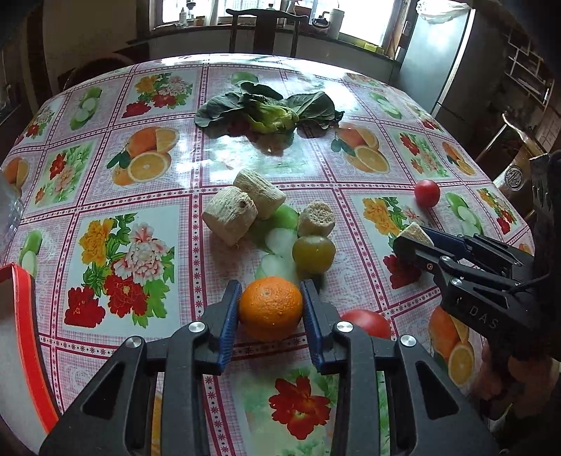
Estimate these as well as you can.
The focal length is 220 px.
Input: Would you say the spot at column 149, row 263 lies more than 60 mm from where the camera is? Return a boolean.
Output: true
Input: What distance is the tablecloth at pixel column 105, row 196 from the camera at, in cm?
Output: 15.5 cm or so.
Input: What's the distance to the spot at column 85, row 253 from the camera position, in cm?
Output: It's 12.4 cm away.
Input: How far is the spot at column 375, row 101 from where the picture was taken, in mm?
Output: Looks like 301 mm.
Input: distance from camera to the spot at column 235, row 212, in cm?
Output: Close to 12.4 cm.
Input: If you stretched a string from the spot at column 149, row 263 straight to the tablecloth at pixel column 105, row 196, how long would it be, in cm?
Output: Roughly 9.2 cm in a straight line.
